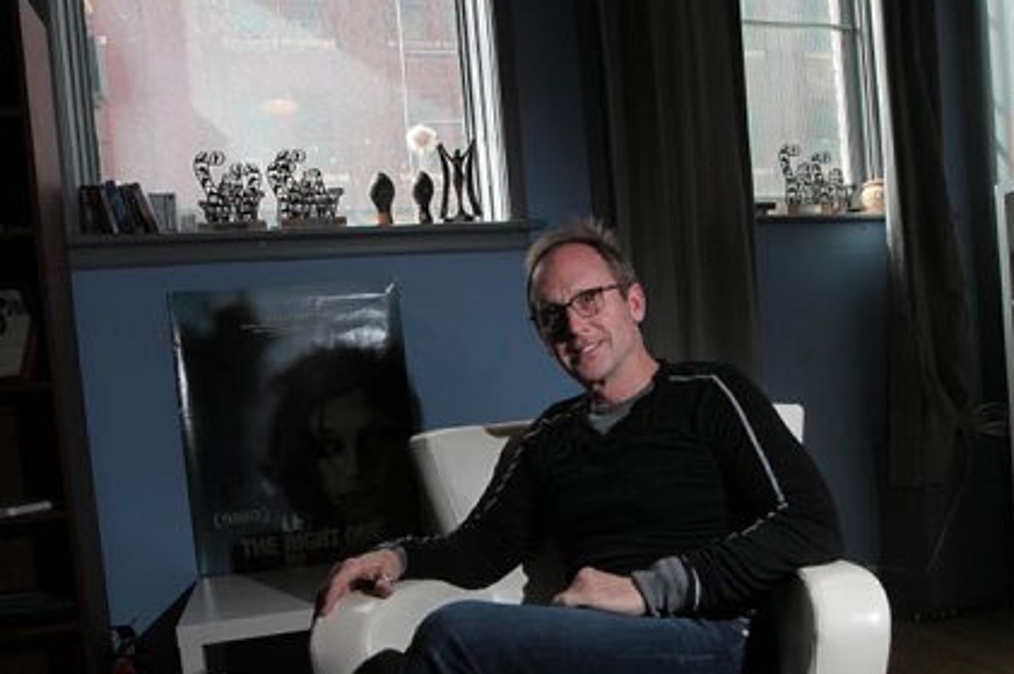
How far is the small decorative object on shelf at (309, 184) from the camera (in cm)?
283.4
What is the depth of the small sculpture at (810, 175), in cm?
338.1
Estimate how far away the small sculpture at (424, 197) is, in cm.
288.5
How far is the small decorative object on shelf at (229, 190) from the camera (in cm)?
277.1
